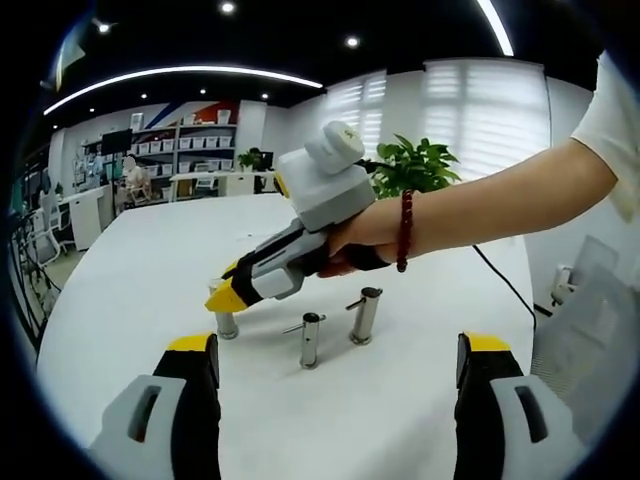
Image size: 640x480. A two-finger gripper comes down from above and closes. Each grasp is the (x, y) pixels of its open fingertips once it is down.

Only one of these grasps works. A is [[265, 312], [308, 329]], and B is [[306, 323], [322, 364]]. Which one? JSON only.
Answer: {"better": "B", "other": "finger_hits_object"}

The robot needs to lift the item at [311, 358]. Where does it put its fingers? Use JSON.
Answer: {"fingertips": [[273, 331], [339, 346]]}

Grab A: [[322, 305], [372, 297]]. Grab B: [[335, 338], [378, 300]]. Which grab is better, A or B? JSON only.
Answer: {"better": "B", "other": "misses"}

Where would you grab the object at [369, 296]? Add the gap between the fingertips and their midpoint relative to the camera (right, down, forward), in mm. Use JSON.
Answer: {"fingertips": [[350, 301], [374, 332]], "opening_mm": 53, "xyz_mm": [28, 75, 210]}

